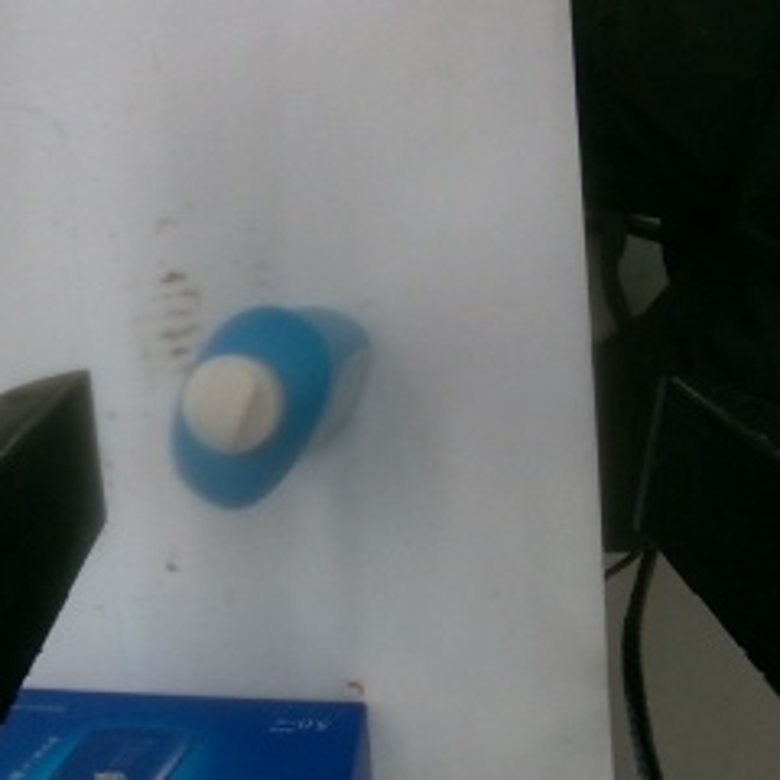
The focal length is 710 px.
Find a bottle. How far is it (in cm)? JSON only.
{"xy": [268, 404], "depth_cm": 23.3}
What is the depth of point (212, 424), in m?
0.233
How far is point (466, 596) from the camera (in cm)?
41.5
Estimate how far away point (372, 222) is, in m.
0.409
